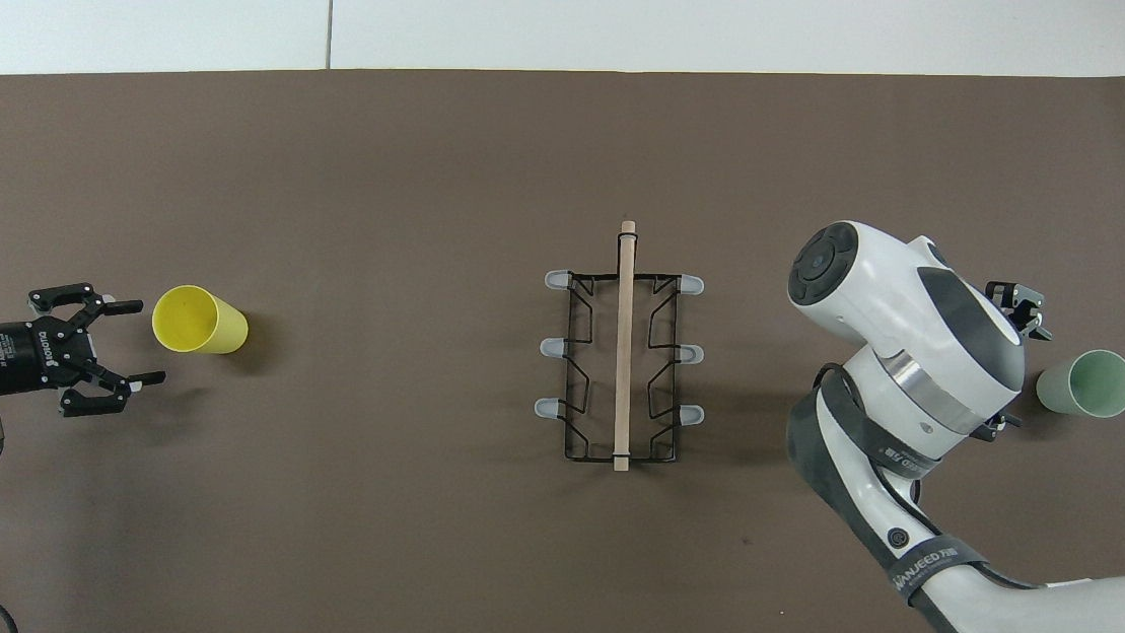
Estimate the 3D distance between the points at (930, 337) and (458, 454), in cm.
56.8
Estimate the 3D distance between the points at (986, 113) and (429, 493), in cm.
85.1
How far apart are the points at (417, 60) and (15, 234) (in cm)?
55.5
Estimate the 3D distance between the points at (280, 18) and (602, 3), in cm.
42.2
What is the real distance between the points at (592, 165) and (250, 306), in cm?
46.1
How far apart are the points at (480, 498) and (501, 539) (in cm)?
5.5
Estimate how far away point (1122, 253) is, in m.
0.877
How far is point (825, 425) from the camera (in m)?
0.513
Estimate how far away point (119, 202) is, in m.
0.882
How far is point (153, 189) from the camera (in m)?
0.883
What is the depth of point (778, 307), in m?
0.873
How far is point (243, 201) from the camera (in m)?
0.882
